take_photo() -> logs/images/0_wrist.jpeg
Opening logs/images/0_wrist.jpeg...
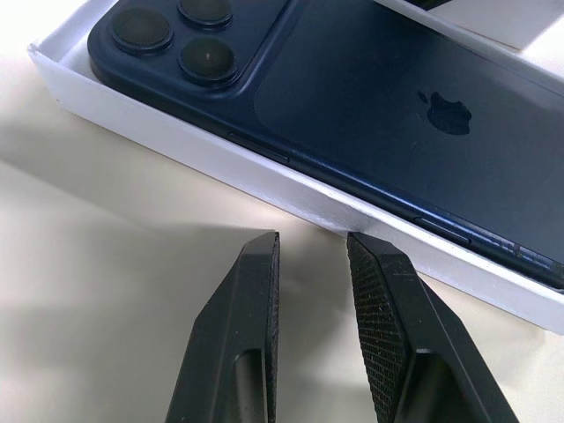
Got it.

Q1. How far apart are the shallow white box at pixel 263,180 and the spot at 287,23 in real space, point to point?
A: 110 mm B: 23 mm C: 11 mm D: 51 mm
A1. D

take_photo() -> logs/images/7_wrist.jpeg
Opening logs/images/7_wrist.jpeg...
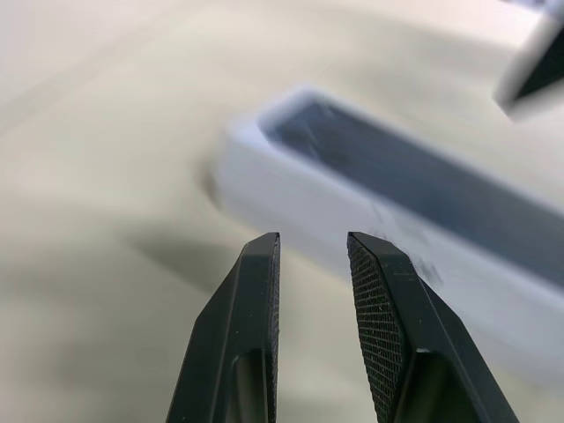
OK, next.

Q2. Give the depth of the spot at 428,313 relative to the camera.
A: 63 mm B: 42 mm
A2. A

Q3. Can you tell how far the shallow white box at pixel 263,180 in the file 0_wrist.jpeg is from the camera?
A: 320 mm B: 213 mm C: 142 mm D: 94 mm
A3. D

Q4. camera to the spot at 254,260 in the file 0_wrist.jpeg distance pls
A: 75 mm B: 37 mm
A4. A

